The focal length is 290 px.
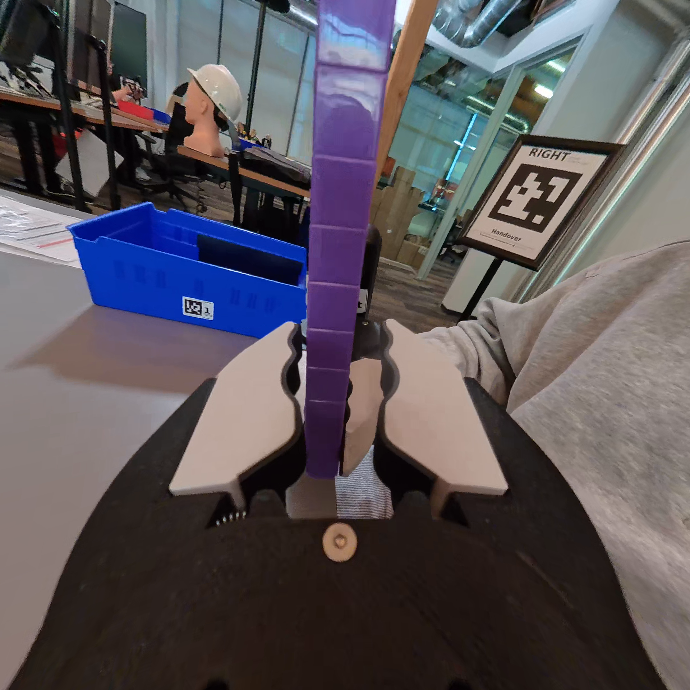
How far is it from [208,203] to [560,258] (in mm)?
4110

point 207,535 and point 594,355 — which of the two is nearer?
point 207,535

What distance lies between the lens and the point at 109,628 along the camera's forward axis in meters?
0.041

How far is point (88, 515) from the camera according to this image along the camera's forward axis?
20.3cm

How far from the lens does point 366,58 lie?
7.5cm

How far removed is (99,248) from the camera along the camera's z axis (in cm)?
34.3

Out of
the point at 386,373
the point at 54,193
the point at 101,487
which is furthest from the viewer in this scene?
the point at 54,193

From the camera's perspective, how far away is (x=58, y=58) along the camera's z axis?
79.0 centimetres

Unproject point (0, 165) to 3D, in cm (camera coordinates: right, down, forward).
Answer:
(-320.2, -167.0, 268.8)

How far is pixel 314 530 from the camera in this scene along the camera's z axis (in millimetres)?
52

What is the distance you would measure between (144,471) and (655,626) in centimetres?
28.5

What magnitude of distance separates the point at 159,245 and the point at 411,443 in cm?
61.5

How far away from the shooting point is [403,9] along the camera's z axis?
3038 mm

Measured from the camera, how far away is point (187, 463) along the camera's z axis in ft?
0.221

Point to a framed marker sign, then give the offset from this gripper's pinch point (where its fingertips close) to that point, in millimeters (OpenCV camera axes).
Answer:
[537,201], offset (493, -356, 593)

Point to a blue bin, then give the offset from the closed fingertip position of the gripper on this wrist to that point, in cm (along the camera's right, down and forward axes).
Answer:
(179, 276), offset (-21.2, -7.9, 22.9)

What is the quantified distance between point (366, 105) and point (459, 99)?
20.525 ft

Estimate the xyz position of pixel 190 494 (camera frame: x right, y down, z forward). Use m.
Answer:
(-0.033, 0.032, 0.061)

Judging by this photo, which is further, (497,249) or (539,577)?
(497,249)
